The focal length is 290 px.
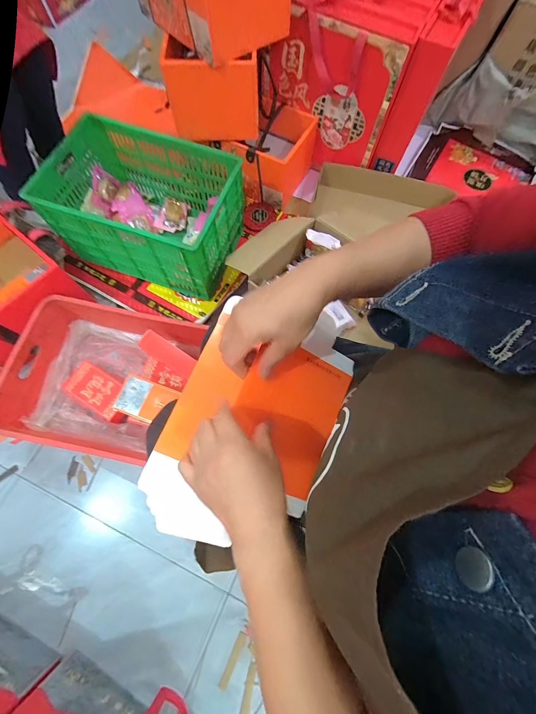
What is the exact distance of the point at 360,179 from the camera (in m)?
1.060

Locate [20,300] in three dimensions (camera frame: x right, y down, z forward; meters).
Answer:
(-0.624, -0.143, 0.721)

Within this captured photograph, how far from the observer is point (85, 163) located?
2.870 feet

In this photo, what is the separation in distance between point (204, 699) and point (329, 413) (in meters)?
0.722

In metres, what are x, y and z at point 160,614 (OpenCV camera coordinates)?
(-0.252, 0.605, 0.673)

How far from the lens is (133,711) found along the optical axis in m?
0.580

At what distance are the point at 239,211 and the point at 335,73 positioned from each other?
0.457m

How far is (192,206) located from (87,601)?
3.830 feet

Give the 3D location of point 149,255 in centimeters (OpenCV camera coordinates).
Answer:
(-32.6, -27.9, 78.6)

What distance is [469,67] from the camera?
3.631ft

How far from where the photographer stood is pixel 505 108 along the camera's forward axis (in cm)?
101.9

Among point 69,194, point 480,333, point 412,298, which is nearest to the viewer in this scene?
point 480,333

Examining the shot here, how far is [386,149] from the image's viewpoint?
3.222 feet

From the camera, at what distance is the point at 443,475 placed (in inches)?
5.59

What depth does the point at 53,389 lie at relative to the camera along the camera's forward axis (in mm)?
777

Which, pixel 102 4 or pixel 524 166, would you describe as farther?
pixel 102 4

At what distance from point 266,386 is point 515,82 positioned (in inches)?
58.36

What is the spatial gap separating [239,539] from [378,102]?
1143 mm

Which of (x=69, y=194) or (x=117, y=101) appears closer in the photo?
(x=69, y=194)

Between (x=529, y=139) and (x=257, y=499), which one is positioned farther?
(x=529, y=139)

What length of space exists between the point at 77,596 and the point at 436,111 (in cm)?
197.6

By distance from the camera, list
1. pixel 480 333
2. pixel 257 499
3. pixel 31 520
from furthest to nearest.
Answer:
1. pixel 31 520
2. pixel 257 499
3. pixel 480 333

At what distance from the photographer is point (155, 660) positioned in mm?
635
